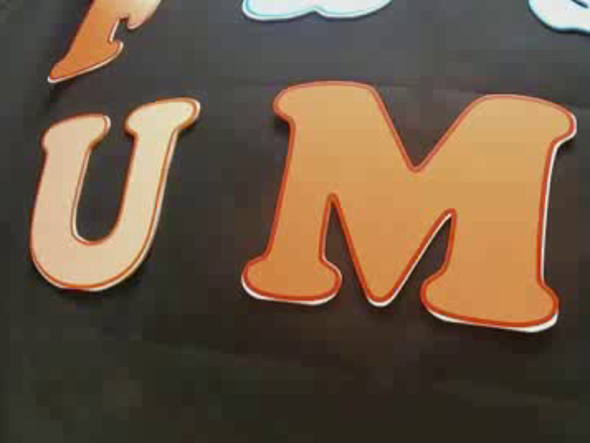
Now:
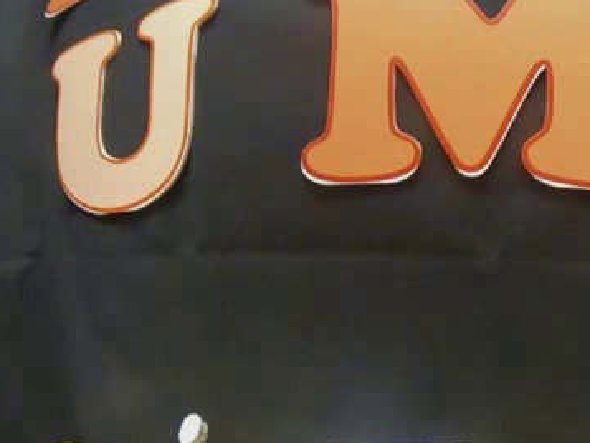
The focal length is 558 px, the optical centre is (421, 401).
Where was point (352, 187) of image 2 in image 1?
[281, 304]
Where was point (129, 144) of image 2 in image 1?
[99, 229]
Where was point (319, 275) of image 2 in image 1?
[243, 374]
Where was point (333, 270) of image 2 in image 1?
[254, 371]
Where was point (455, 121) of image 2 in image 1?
[371, 257]
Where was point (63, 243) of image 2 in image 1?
[22, 306]
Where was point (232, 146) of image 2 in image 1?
[188, 248]
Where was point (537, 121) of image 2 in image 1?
[438, 262]
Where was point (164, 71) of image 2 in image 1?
[141, 168]
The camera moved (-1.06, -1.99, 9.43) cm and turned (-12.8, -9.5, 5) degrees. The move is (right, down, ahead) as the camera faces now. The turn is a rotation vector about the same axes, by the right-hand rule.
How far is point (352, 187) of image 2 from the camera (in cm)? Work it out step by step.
In image 1: (281, 304)
Lens distortion: too large to triangulate
Estimated depth: about 46.7 cm
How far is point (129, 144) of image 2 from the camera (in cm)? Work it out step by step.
In image 1: (99, 229)
Lens distortion: too large to triangulate
Estimated depth: about 51.0 cm
